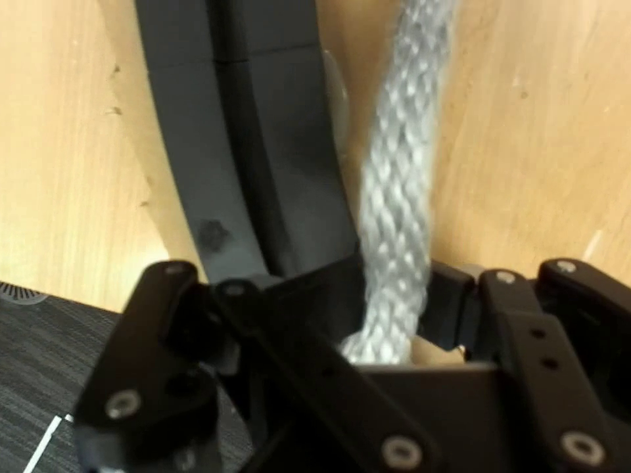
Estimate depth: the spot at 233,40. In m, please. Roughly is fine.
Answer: 0.17
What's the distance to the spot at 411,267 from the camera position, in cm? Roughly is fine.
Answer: 14
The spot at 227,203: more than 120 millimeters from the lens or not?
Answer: Yes.
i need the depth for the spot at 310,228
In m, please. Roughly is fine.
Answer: 0.19
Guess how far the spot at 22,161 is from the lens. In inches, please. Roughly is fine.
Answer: 10
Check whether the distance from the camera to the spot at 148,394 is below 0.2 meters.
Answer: Yes.
